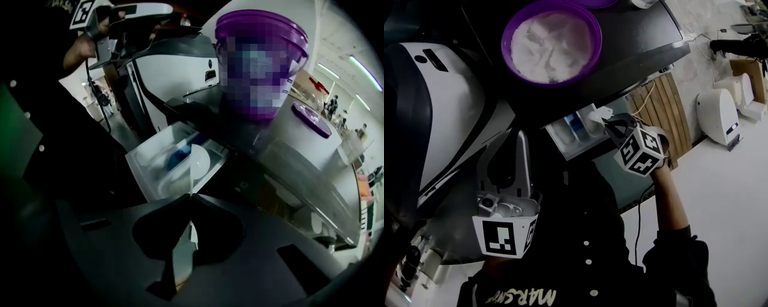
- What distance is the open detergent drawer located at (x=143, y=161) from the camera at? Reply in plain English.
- 17.6 cm or so.
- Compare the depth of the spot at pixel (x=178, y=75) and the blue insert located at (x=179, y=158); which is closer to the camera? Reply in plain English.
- The blue insert located at (x=179, y=158) is closest.
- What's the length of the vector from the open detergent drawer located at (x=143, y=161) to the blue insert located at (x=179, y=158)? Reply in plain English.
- I get 7.8 cm.
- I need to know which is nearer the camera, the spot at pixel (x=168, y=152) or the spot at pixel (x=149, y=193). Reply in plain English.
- The spot at pixel (x=149, y=193) is nearer the lens.
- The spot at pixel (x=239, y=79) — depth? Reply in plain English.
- Its depth is about 11.5 cm.
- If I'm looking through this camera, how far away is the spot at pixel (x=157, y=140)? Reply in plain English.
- That's 20.4 cm.
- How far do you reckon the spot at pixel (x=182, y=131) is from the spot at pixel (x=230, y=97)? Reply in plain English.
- Around 14.1 cm, point to point.
